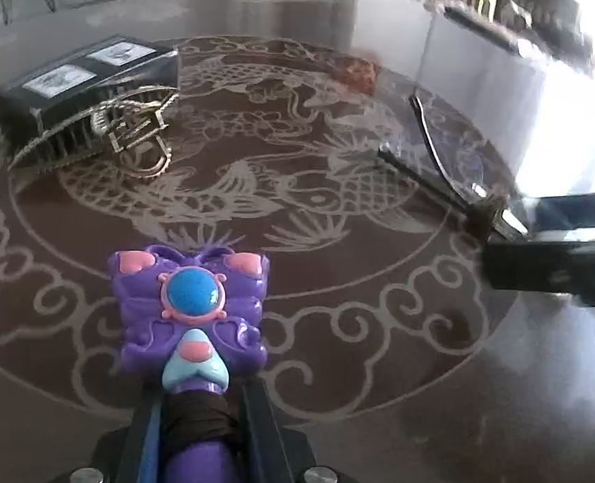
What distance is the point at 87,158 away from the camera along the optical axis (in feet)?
0.651

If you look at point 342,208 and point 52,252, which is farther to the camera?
point 342,208

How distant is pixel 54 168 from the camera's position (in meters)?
0.189

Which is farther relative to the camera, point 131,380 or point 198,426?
point 131,380

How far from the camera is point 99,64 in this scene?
20.8 cm

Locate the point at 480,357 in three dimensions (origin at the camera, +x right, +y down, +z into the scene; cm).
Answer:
(7.4, 4.2, 15.4)

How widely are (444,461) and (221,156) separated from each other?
0.170 metres

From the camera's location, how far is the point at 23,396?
0.110 metres

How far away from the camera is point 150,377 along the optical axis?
112mm

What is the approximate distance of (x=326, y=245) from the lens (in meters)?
0.179

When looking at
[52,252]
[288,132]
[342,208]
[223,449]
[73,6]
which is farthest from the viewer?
[73,6]

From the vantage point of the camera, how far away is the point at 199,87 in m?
0.267

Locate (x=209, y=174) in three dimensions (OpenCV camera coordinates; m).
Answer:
(-0.041, -0.032, 0.201)

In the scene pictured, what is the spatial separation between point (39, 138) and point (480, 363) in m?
0.218

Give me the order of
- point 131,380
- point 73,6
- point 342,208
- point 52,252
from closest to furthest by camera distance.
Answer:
1. point 131,380
2. point 52,252
3. point 342,208
4. point 73,6

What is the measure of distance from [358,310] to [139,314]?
3.17 inches

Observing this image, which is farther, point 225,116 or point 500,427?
point 225,116

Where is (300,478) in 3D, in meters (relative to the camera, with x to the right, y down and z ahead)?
(0.003, 0.046, 0.075)

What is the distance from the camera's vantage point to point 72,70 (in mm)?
200

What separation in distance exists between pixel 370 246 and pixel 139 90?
145mm

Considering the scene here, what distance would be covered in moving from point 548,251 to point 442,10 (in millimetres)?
649

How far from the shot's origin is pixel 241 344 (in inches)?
4.76

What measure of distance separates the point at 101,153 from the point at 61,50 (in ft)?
0.626
